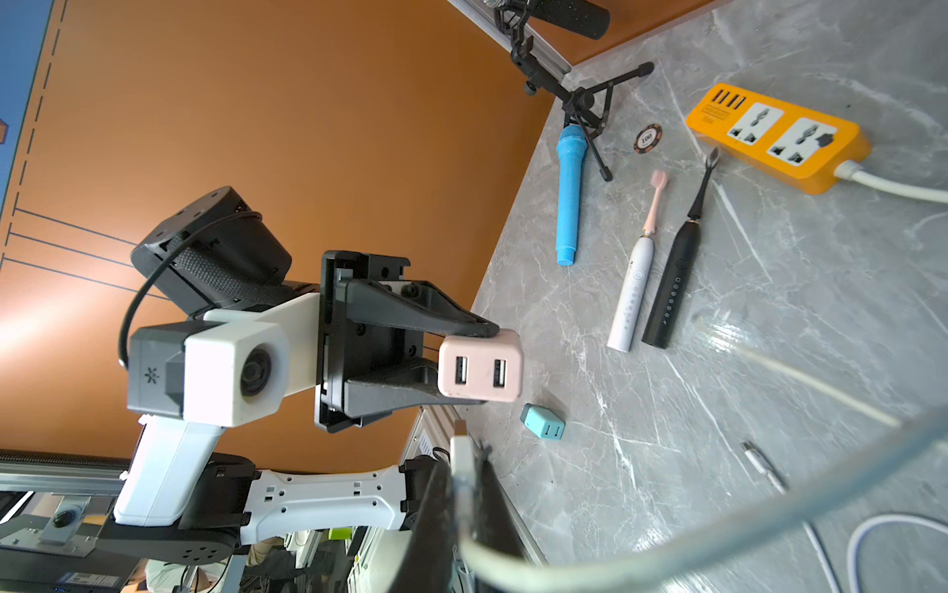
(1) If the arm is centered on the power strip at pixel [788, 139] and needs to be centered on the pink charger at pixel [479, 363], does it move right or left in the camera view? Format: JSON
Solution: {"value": "left"}
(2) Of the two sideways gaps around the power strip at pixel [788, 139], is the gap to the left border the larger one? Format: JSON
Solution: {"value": "yes"}
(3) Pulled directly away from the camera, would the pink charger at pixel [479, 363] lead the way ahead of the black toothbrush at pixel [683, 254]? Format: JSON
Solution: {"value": "no"}
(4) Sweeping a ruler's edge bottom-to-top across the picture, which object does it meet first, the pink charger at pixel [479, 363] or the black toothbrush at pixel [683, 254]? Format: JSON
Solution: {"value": "the pink charger"}
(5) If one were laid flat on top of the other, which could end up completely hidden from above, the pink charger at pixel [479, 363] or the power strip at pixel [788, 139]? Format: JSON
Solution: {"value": "the pink charger"}
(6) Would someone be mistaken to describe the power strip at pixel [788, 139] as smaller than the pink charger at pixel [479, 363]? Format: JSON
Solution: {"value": "yes"}
